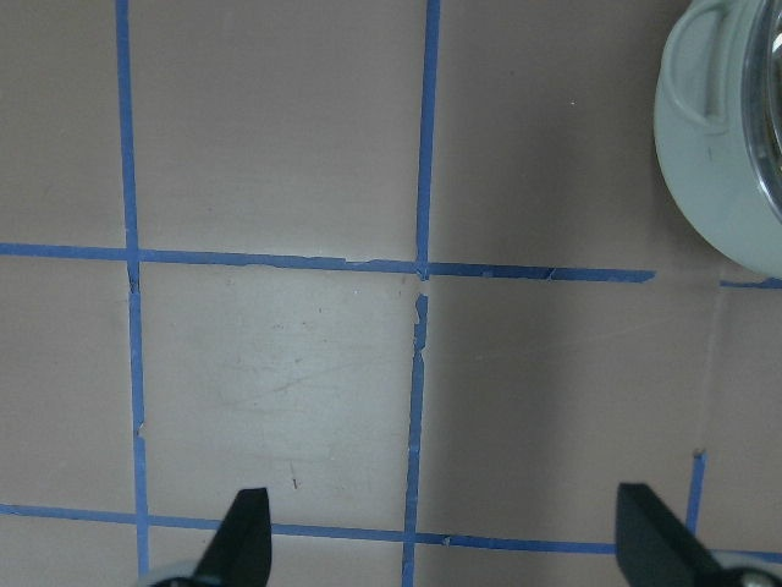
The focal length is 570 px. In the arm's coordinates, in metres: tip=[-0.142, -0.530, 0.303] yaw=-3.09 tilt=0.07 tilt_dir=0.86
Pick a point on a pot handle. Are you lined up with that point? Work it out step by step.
Pot handle: at (712, 121)
Where the gripper would land: (429, 306)
Error right in the image ~ 0.169 m
Error up in the image ~ 0.130 m
Image right, in the arm's axes = (cos(yaw), sin(yaw)) = (cos(-3.09), sin(-3.09)) = (-0.999, -0.052)
Image up, in the arm's axes = (-sin(yaw), cos(yaw)) = (0.052, -0.999)
Move = error right * image right + error up * image up = 0.169 * (-0.999, -0.052) + 0.130 * (0.052, -0.999) = (-0.162, -0.139) m
New position = tip + move = (-0.142, -0.530) + (-0.162, -0.139) = (-0.304, -0.669) m
Length of the move = sqrt((-0.162)**2 + (-0.139)**2) = 0.213 m
Lined up (within 0.02 m)? 0.213 >= 0.02, so no
